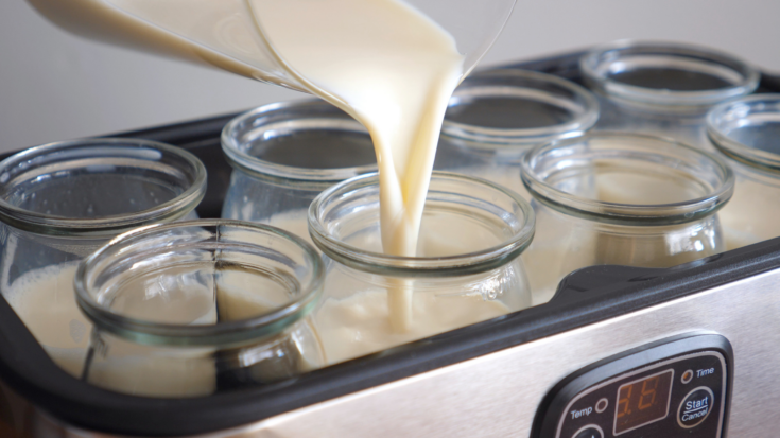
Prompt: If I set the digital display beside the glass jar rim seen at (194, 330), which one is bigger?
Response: The glass jar rim

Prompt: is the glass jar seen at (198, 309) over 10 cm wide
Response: No

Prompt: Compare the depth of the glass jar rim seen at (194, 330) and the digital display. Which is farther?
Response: The digital display

